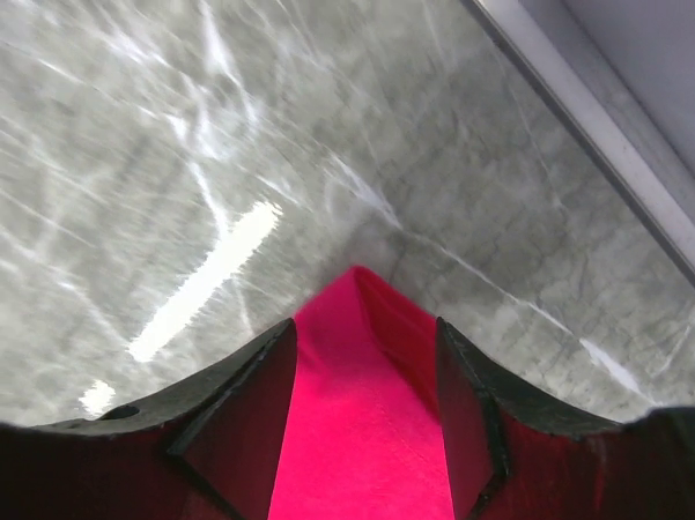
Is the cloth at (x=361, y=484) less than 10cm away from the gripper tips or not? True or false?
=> True
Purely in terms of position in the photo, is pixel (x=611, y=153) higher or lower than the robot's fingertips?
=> Higher
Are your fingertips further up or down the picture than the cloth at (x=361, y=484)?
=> Up
